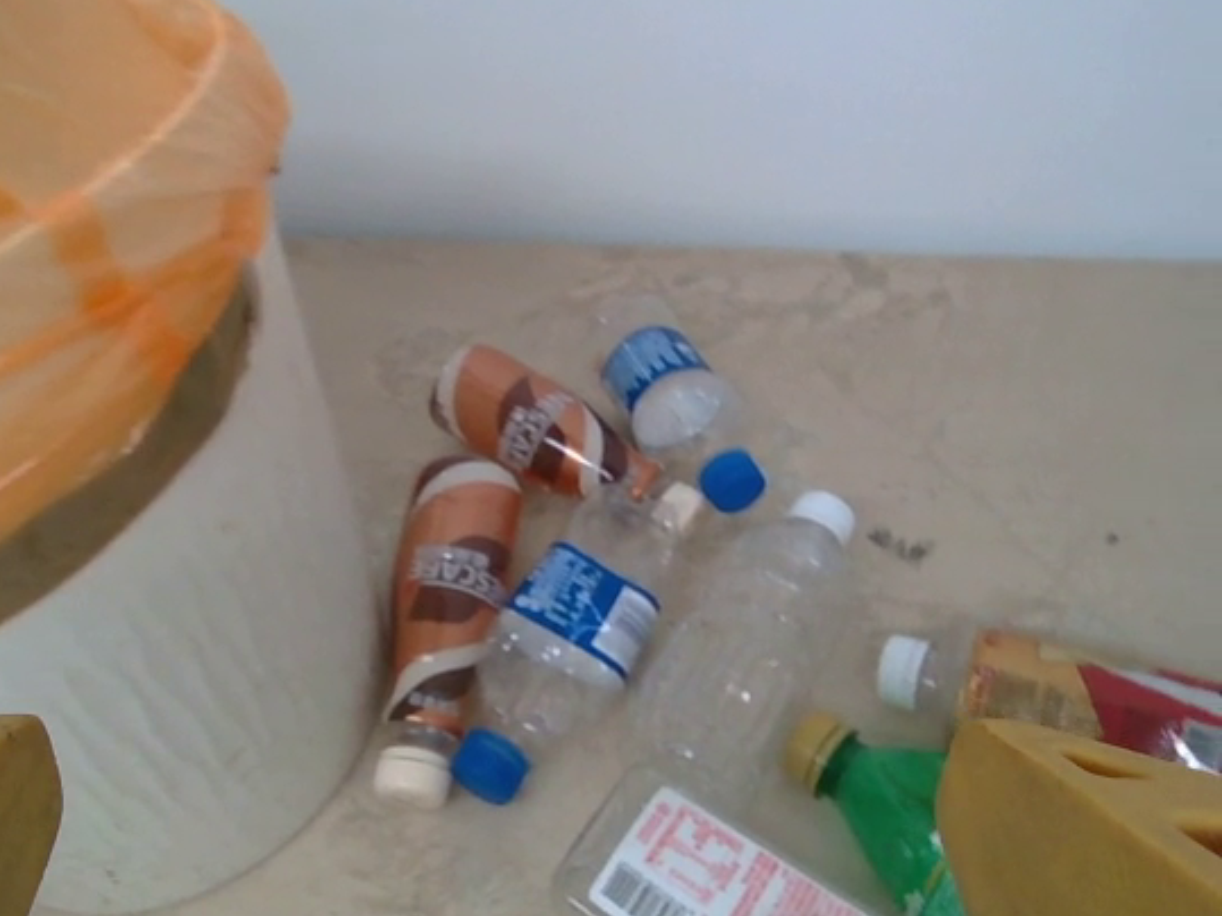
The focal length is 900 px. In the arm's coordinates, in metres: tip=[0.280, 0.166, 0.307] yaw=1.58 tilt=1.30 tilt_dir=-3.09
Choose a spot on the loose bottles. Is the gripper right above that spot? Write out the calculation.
Loose bottles: pixel (556, 615)
Where the gripper would land: below the image
Gap right in the image ≈ -0.012 m
Gap up in the image ≈ 0.201 m
Image right, in the arm's axes = (cos(yaw), sin(yaw)) = (cos(1.58), sin(1.58)) = (-0.009, 1.000)
Image up, in the arm's axes = (-sin(yaw), cos(yaw)) = (-1.000, -0.009)
Move = gap right × image right + gap up × image up = -0.012 × (-0.009, 1.000) + 0.201 × (-1.000, -0.009) = (-0.201, -0.014) m
Target = tip + move = (0.280, 0.166) + (-0.201, -0.014) = (0.079, 0.152) m
Distance to move = √((-0.201)² + (-0.014)²) = 0.201 m
Lined up (within 0.02 m)? 0.201 ≥ 0.02, so no
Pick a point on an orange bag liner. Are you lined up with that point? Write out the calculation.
Orange bag liner: pixel (1, 241)
Where the gripper would land: below the image
Gap right in the image ≈ -0.104 m
Gap up in the image ≈ 0.117 m
Image right, in the arm's axes = (cos(yaw), sin(yaw)) = (cos(1.58), sin(1.58)) = (-0.009, 1.000)
Image up, in the arm's axes = (-sin(yaw), cos(yaw)) = (-1.000, -0.009)
Move = gap right × image right + gap up × image up = -0.104 × (-0.009, 1.000) + 0.117 × (-1.000, -0.009) = (-0.116, -0.105) m
Target = tip + move = (0.280, 0.166) + (-0.116, -0.105) = (0.164, 0.061) m
Distance to move = √((-0.116)² + (-0.105)²) = 0.156 m
Lined up (within 0.02 m)? 0.156 ≥ 0.02, so no
